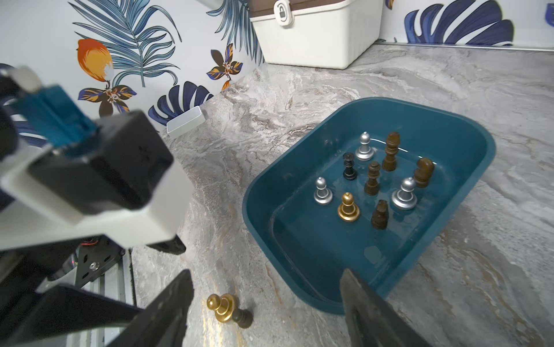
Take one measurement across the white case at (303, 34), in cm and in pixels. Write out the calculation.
True size ≈ 33.4 cm
Edge pixels: (257, 34), (378, 34)
Size in pixels = 378 - 257 = 121 px
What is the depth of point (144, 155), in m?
0.08
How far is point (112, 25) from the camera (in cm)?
48.6
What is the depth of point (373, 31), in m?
0.49
